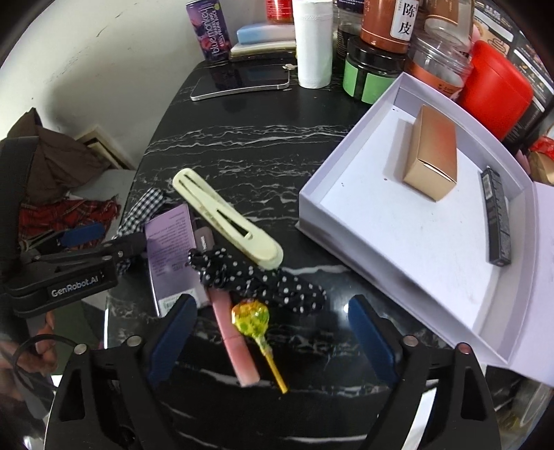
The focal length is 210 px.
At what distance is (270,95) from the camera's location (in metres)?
0.23

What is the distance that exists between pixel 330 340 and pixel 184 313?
4.37 inches

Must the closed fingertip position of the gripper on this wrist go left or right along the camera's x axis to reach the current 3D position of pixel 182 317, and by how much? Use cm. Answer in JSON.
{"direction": "left", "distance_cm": 4.3}

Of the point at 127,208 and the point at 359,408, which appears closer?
the point at 359,408

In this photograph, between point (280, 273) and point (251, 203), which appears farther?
point (251, 203)

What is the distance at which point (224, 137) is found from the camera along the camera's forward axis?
0.22m

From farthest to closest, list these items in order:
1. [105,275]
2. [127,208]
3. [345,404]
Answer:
1. [127,208]
2. [345,404]
3. [105,275]

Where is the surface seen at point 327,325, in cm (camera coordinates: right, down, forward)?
(4.1, 6.8, 14.9)

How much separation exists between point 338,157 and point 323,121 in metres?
0.10

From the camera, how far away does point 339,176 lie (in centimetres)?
17.6

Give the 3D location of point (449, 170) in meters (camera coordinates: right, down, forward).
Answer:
(0.151, -0.056, 0.130)

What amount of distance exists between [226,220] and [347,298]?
4.40 inches

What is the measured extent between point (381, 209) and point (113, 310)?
283mm

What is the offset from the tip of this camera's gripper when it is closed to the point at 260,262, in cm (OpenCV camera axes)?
(-0.9, -1.9, 1.5)

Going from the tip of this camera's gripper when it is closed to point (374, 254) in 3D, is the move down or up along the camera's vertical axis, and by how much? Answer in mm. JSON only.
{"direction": "up", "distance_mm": 26}

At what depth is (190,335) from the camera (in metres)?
0.16

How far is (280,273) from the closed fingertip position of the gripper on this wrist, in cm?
2.1

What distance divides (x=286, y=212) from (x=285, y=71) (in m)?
0.23

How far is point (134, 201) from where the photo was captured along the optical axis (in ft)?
0.68

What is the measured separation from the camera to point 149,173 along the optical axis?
217 millimetres

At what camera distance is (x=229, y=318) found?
5.79 inches

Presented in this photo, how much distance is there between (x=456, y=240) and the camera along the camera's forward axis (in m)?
0.15

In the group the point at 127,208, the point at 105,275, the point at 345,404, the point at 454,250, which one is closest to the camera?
the point at 105,275

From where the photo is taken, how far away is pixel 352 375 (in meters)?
0.13

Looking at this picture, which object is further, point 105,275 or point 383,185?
point 383,185

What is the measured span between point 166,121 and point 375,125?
0.27 m

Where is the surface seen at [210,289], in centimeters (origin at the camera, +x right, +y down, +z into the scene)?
(-4.8, 4.1, 15.5)
